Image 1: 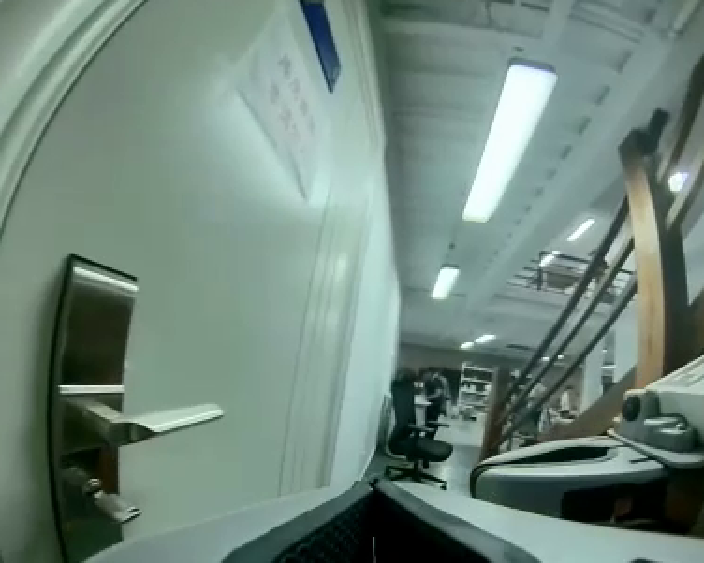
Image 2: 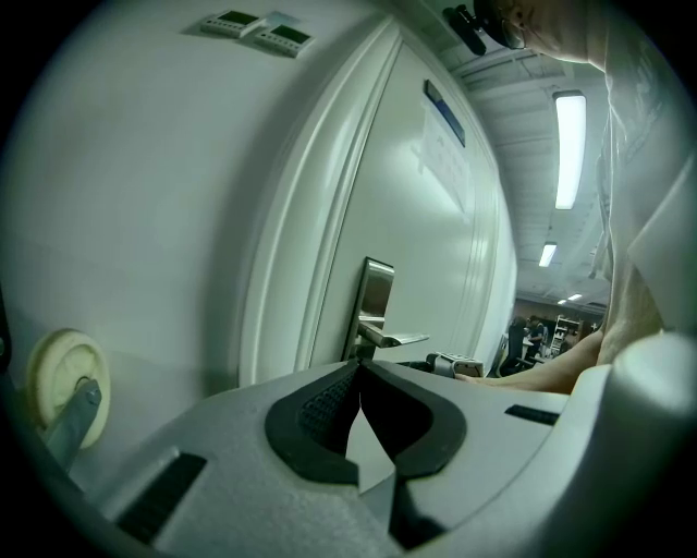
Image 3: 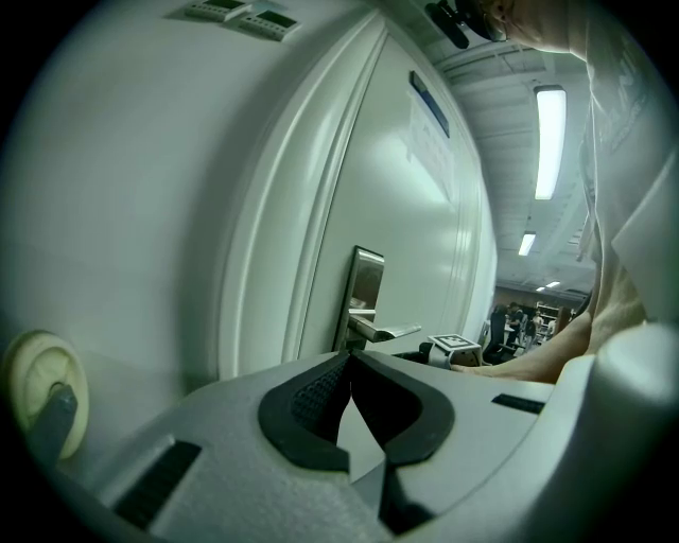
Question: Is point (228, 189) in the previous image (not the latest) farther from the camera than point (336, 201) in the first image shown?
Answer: No.

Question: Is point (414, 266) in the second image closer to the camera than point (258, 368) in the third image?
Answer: No.

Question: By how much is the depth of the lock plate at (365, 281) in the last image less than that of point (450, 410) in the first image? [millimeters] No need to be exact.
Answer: 2684 millimetres.

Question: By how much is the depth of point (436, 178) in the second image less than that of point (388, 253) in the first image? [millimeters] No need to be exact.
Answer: 1797 millimetres.

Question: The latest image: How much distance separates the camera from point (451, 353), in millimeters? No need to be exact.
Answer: ~184 millimetres.

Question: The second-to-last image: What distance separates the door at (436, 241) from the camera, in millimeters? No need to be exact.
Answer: ~404 millimetres.

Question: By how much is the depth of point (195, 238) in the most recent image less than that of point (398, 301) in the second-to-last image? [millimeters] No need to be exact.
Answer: 225 millimetres.

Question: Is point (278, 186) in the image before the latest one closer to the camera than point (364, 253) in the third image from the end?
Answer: Yes.

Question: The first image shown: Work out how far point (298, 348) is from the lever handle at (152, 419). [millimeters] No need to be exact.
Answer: ~453 millimetres.

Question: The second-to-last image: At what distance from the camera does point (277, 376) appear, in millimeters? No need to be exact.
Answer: ~198 millimetres.

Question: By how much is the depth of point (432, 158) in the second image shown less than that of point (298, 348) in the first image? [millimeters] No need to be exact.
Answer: 275 millimetres.

